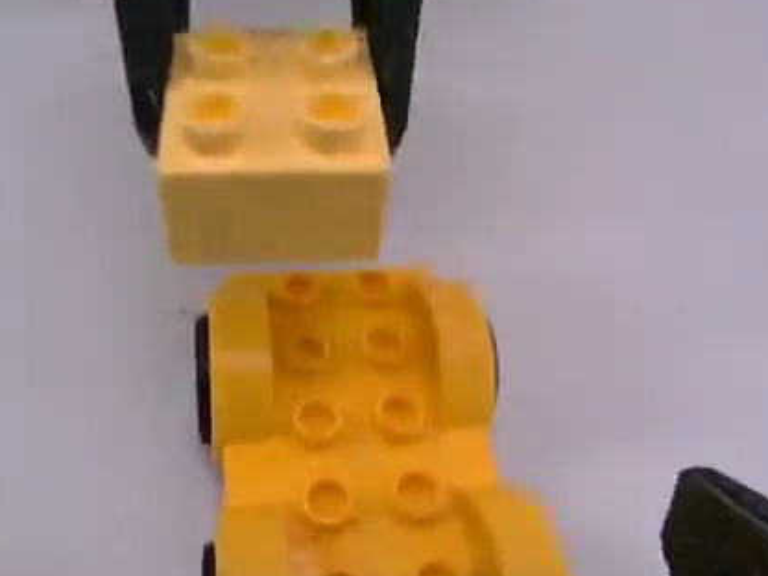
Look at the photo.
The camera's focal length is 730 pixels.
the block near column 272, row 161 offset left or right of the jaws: 8 mm left
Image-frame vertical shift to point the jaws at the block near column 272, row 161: up
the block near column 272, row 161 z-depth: 100 mm
